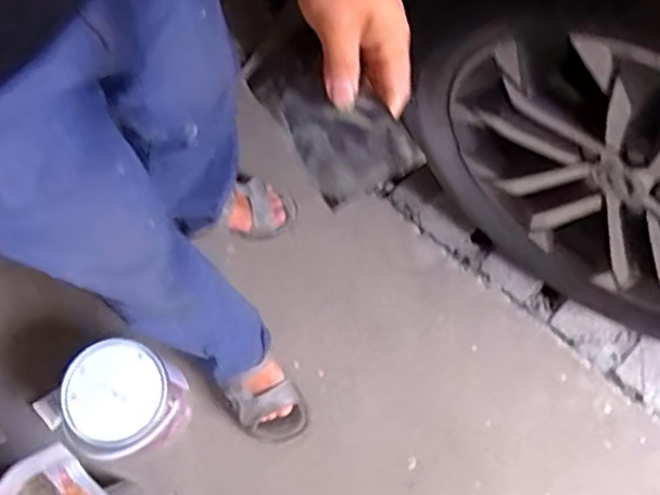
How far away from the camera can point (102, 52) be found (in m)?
0.581

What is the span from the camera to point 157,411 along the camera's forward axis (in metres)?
1.007

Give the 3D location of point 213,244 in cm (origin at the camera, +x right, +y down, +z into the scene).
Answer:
(-21.3, -0.5, 123.9)

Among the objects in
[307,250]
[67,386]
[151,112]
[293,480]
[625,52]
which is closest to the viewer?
[625,52]

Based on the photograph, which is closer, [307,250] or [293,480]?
[293,480]

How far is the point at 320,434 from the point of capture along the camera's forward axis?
1139mm

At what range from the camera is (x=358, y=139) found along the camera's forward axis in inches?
18.15

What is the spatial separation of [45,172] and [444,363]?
78.2 cm

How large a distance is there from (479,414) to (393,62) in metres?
0.824

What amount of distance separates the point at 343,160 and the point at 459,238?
871 mm

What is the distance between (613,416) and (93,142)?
3.082 feet

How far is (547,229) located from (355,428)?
457mm

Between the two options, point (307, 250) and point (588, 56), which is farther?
point (307, 250)

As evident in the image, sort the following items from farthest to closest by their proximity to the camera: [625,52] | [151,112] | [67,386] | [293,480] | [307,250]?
1. [307,250]
2. [293,480]
3. [67,386]
4. [151,112]
5. [625,52]

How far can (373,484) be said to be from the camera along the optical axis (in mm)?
1111

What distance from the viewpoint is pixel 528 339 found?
1.181m

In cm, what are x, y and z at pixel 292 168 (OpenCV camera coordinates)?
(-6.8, -14.3, 123.5)

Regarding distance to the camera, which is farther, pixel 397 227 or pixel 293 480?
pixel 397 227

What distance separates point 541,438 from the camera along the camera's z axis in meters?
1.118

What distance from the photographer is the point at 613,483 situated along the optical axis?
1.098m

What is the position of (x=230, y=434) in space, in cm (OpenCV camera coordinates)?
(-16.5, 31.1, 112.6)

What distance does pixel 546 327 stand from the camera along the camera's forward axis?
3.944ft

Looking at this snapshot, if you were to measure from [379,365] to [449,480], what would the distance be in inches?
8.60
